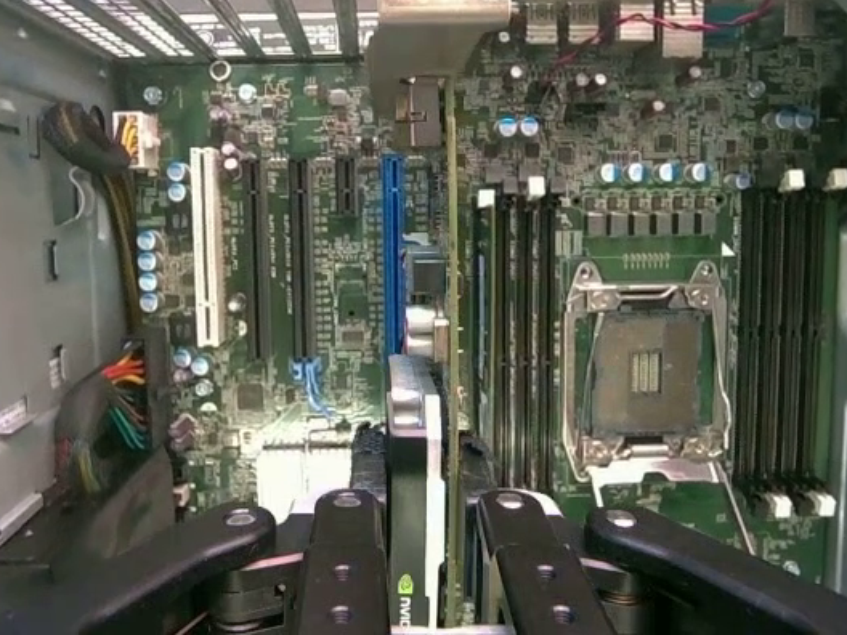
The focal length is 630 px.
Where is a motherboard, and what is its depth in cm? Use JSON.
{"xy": [616, 165], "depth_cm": 27.7}
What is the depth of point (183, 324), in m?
0.281
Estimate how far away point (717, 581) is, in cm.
8.4
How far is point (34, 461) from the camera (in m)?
0.209
